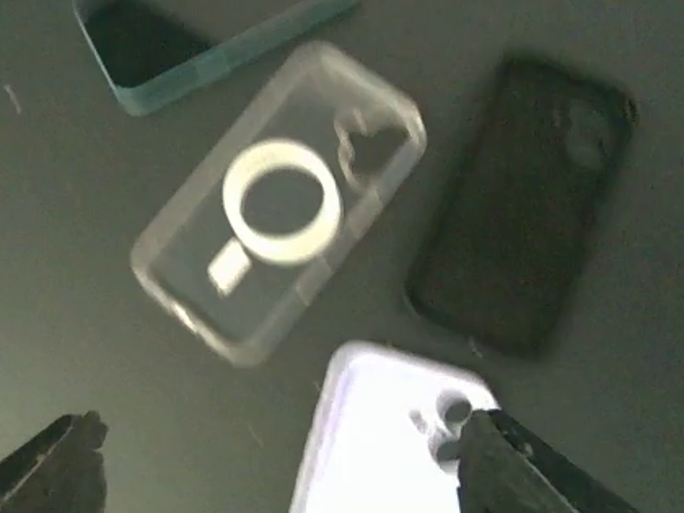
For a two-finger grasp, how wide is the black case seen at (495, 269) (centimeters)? 6.9 cm
